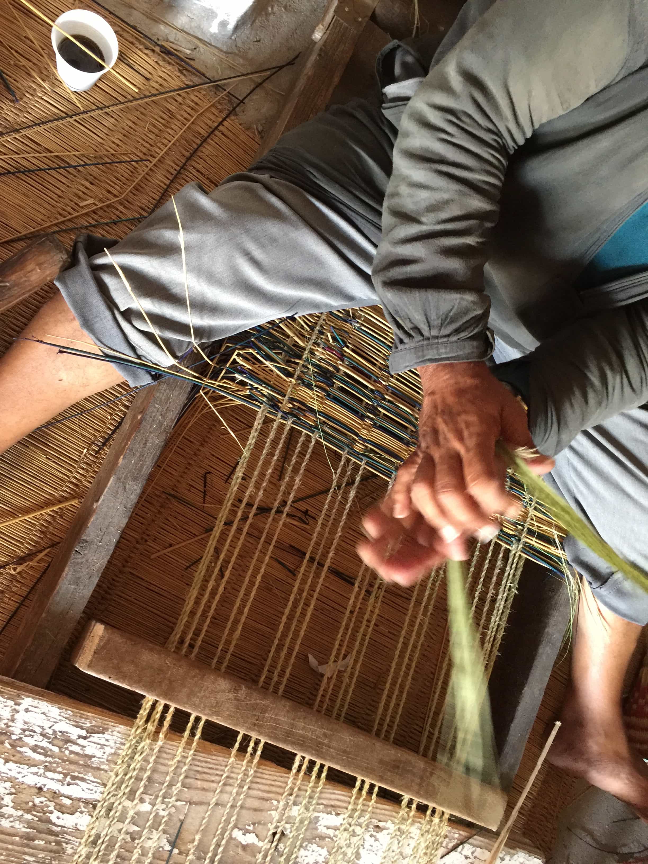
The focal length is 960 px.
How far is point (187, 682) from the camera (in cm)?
84.4
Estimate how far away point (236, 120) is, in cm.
110.2
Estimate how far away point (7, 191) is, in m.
0.983
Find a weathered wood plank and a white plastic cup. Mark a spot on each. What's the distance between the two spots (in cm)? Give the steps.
Weathered wood plank: at (282, 722), depth ≈ 87.9 cm
White plastic cup: at (91, 32), depth ≈ 99.7 cm
Offset across the image ≈ 70.8 cm
Depth offset = 99.7 − 87.9 = 11.8 cm
Total distance = √(offset across the image² + depth offset²) = √(70.8² + 11.8²) = 71.8 cm
